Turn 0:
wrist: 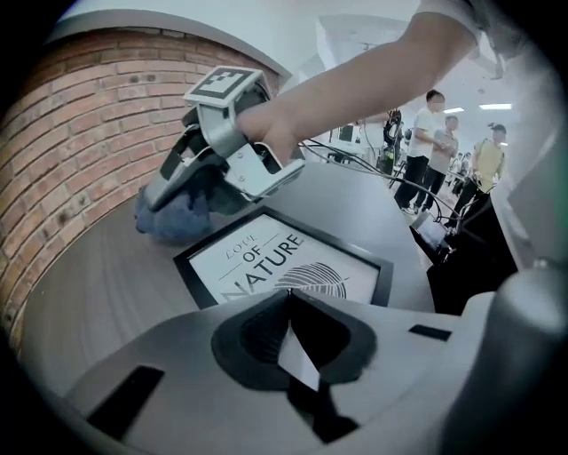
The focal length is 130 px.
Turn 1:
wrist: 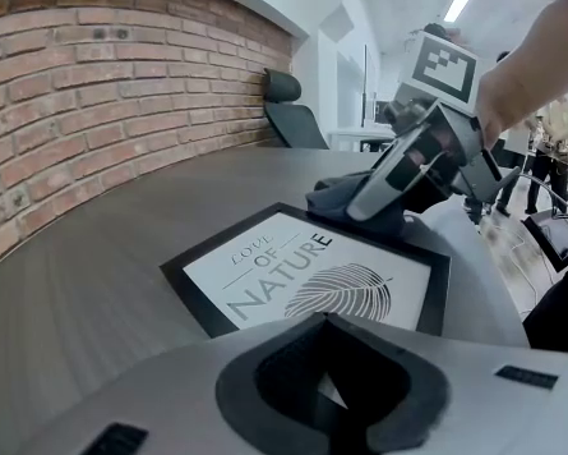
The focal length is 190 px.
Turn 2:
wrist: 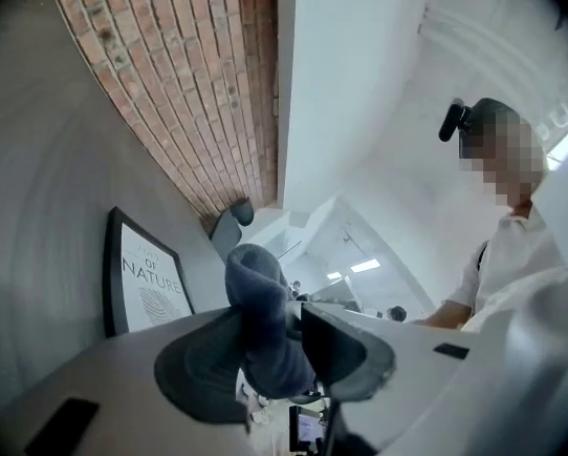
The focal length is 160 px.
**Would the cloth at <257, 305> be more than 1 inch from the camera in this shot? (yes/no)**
Yes.

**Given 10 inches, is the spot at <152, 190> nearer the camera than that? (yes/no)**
No.

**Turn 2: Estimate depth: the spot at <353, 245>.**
147.1 inches.

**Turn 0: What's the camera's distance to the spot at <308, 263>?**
5.5 inches.

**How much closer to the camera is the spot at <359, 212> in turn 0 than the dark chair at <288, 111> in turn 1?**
28.8 inches.

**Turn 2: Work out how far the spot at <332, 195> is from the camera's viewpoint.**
69.0 inches.

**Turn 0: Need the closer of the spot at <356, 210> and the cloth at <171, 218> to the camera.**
The cloth at <171, 218>.

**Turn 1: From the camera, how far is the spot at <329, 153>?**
22.0 inches.

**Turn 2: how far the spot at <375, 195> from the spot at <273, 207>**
52.7 inches.

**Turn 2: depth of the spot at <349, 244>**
151.9 inches.

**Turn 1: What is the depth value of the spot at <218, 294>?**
5.5 inches.

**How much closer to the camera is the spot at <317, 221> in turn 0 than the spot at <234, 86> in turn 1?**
22.0 inches.

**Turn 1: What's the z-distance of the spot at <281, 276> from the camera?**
5.9 inches.

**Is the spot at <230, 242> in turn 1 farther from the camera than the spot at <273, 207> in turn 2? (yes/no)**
No.

